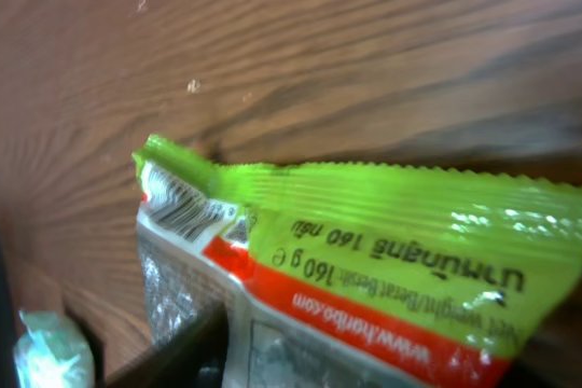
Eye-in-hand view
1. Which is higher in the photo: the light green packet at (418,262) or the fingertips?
the light green packet at (418,262)
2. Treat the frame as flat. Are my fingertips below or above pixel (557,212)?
below
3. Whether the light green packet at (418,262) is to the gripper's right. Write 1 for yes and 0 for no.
1
